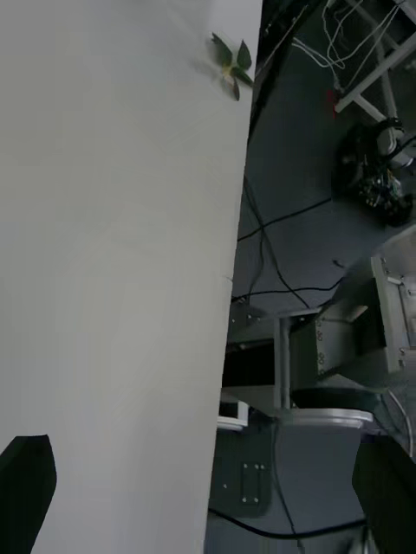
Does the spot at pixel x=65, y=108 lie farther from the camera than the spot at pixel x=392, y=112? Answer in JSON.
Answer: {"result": false}
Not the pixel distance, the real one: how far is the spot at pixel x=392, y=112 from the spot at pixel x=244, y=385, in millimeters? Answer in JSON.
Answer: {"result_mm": 2906}
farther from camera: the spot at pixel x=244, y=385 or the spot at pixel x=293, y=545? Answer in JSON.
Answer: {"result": "spot at pixel x=293, y=545"}
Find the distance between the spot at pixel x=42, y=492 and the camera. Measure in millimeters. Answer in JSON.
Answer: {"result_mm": 91}
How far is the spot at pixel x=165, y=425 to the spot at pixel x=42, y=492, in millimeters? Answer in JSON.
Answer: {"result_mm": 211}
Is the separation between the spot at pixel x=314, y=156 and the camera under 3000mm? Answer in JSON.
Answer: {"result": true}
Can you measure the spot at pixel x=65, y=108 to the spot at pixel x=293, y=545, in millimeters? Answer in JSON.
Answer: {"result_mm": 1390}
